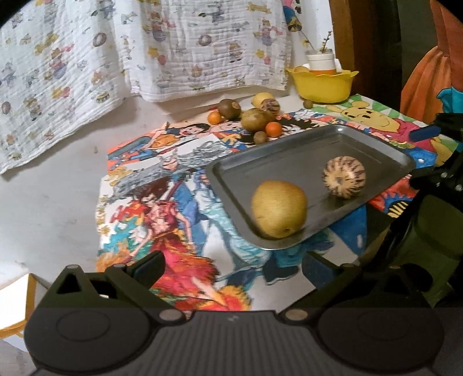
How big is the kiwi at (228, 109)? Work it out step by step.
Physical size ≈ 5.9 cm
Edges: (217, 109), (241, 109)
Size in the image = 241 - 217 = 24 px
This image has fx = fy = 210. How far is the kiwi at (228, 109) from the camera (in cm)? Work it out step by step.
Depth = focal length · physical size / size in the image = 210 · 5.9 / 24 = 51.6 cm
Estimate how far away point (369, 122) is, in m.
0.420
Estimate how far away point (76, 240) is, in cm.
56.4
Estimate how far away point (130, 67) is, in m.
0.385
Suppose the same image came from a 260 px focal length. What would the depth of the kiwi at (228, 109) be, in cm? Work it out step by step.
Depth = focal length · physical size / size in the image = 260 · 5.9 / 24 = 63.9 cm
